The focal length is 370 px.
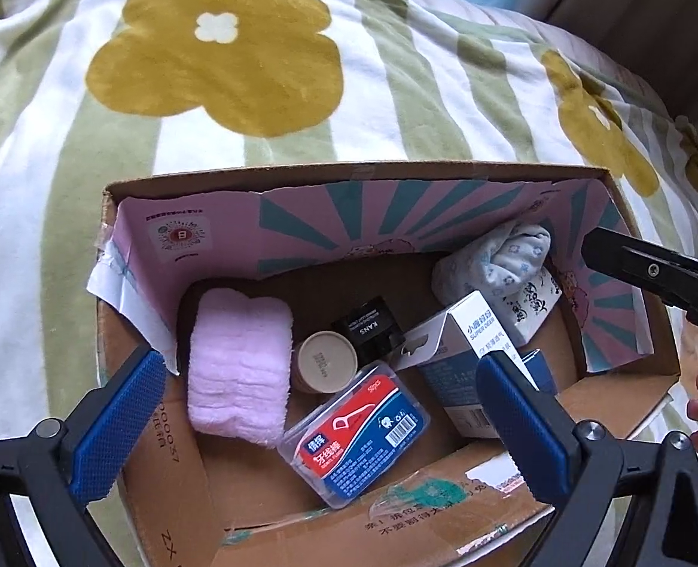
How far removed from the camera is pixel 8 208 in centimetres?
16.4

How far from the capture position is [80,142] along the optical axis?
0.196 meters

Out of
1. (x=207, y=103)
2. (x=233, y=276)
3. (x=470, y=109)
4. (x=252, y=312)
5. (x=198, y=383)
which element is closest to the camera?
(x=198, y=383)

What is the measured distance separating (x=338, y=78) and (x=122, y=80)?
196 mm

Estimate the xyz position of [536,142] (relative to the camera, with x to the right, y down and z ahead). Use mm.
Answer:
(233, -165, 388)

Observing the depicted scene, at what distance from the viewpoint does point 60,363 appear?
0.172 m

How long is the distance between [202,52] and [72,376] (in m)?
0.288

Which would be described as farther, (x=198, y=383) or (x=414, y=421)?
(x=414, y=421)

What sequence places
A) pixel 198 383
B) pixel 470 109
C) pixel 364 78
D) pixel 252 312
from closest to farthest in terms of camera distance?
pixel 198 383
pixel 252 312
pixel 364 78
pixel 470 109

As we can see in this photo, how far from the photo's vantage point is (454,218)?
0.714 ft

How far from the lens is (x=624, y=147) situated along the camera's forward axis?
44.8 centimetres

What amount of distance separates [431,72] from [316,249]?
0.938 feet

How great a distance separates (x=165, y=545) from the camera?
97 mm

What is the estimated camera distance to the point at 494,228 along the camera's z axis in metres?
0.225

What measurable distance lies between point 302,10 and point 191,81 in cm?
16.1

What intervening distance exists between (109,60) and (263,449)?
34.1cm

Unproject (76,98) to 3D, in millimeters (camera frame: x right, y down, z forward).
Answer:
(-221, -147, 213)

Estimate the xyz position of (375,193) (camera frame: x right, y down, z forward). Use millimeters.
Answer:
(13, -43, 173)

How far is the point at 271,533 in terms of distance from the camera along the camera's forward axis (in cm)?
16.1

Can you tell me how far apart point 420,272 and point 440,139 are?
142mm

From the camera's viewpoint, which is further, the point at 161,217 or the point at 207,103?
the point at 207,103

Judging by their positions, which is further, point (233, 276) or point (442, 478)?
point (233, 276)

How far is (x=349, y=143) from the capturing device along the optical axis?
288mm
